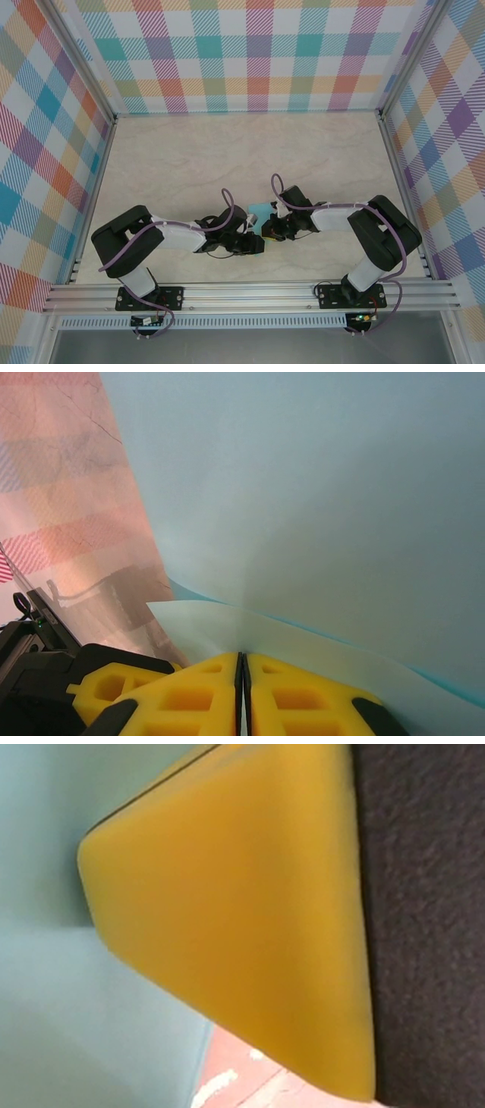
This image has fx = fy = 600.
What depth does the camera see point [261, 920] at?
54 millimetres.
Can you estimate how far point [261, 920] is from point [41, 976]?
34 millimetres.
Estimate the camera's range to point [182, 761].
79 millimetres.
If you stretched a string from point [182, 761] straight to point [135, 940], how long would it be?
26 millimetres.
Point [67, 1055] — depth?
78 millimetres.
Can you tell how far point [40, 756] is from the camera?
69 millimetres.
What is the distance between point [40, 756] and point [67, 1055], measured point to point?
38 millimetres.
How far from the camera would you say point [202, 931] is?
60 millimetres.
